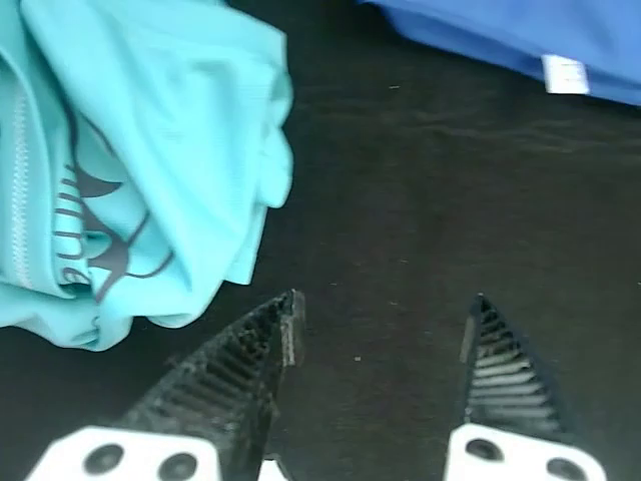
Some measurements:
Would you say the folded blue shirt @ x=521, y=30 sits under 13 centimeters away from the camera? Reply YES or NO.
NO.
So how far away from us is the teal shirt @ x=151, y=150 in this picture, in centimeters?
Looks like 16.7 centimeters.
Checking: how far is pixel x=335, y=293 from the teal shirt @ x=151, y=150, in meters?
Roughly 0.124 meters in a straight line.
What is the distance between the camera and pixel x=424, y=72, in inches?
I'd say 8.6 inches.
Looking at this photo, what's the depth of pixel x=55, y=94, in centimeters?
About 16.5 centimeters.
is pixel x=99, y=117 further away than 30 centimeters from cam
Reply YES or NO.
NO.
